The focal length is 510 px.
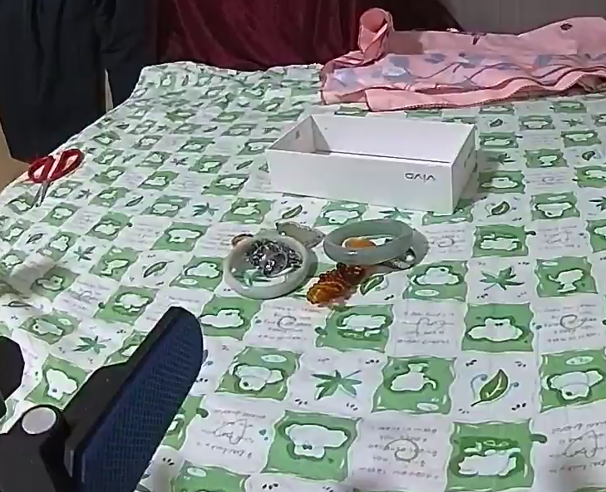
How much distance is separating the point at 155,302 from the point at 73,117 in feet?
2.954

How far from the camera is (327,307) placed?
359mm

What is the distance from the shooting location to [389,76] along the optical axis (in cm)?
70.9

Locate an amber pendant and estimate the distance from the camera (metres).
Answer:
[332, 288], 0.360 metres

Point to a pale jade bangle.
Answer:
[266, 279]

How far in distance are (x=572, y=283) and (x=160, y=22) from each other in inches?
35.43

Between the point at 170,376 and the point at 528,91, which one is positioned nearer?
the point at 170,376

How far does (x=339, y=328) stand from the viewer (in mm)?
339

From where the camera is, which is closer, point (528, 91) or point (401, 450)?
point (401, 450)

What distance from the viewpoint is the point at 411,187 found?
1.418 ft

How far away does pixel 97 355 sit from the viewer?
349mm

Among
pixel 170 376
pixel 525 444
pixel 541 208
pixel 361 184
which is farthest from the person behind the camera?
pixel 361 184

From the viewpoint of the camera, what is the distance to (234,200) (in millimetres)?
509

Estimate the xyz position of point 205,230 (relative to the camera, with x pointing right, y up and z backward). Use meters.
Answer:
(-0.091, 0.013, -0.471)

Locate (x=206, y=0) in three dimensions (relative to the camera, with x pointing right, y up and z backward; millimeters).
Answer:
(-197, 444, -868)

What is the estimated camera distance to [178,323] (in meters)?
0.108

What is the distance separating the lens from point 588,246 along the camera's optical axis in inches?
13.72

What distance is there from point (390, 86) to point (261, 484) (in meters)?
0.542

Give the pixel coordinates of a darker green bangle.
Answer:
[371,243]

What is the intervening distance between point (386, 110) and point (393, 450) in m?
0.484
